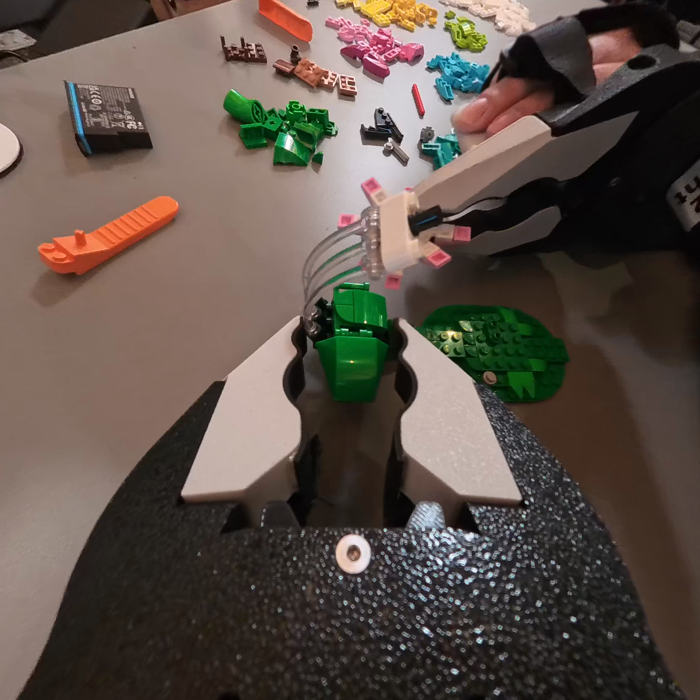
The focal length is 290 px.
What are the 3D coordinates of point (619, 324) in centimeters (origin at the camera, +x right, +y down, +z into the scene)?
(19.8, -1.9, 21.5)

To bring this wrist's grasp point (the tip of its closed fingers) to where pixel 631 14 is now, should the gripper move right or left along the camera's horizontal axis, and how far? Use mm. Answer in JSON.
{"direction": "right", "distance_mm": 132}

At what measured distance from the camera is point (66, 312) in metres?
0.146

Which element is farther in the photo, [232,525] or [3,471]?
[3,471]

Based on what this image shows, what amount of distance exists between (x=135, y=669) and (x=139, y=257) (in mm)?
183

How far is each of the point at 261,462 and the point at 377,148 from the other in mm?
270

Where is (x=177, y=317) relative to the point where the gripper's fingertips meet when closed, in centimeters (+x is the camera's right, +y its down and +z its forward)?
(-9.2, -0.2, 0.4)

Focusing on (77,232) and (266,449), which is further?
(77,232)

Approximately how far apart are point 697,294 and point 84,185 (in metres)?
0.462

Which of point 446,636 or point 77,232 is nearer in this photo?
point 446,636

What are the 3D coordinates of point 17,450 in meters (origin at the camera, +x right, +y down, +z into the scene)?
(-0.136, 0.041, 0.120)

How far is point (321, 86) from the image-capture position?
0.886 feet

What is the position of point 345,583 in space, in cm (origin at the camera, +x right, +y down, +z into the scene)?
(-0.1, 3.7, 4.6)

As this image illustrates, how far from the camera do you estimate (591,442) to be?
0.562 feet

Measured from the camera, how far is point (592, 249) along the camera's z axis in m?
0.246

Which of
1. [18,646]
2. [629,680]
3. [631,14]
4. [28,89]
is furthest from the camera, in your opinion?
[28,89]

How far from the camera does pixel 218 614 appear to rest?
0.141ft

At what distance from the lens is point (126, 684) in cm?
3.7

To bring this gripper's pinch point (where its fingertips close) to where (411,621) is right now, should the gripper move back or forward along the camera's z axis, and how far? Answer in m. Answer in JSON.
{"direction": "back", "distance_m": 0.110}

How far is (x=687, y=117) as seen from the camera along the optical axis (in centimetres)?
12.7

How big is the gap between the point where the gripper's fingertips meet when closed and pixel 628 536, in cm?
18.2

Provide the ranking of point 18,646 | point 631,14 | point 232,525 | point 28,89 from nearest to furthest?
1. point 232,525
2. point 18,646
3. point 631,14
4. point 28,89

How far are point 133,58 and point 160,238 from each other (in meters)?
0.190

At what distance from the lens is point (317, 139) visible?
0.223 metres

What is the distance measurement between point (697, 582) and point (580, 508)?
178 mm

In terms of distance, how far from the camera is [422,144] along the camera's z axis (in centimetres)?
25.5

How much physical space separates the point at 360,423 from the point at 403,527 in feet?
0.168
